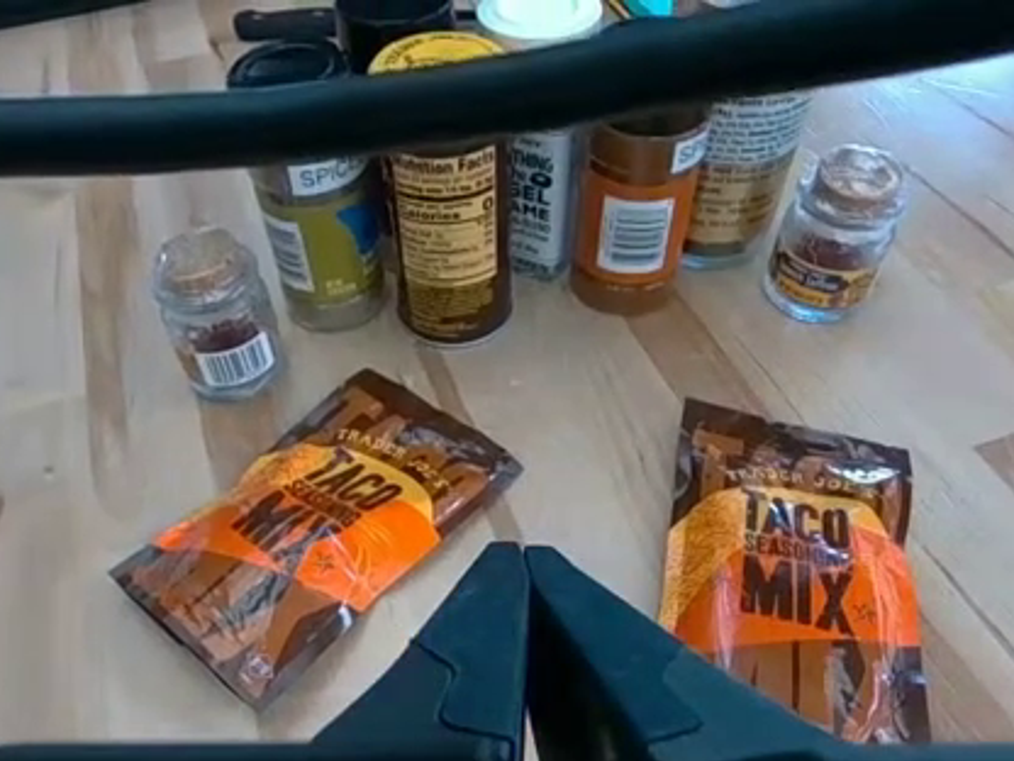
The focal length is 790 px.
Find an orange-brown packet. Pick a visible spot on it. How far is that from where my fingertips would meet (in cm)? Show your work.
Where the fingertips would meet: at (525, 577), depth ≈ 10.9 cm
Orange-brown packet: at (788, 589), depth ≈ 23.4 cm
Forward = object depth − fingertip depth = 23.4 − 10.9 = 12.5 cm
Right of the fingertips ≈ 9.1 cm
Down from the fingertips ≈ 2.5 cm
Total distance = √(forward² + right² + down²) = √(12.5² + 9.1² + 2.5²) = 15.7 cm
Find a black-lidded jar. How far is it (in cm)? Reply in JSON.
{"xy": [318, 196], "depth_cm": 28.3}
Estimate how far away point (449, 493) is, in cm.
27.3
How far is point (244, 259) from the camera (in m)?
0.291
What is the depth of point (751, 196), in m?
0.319
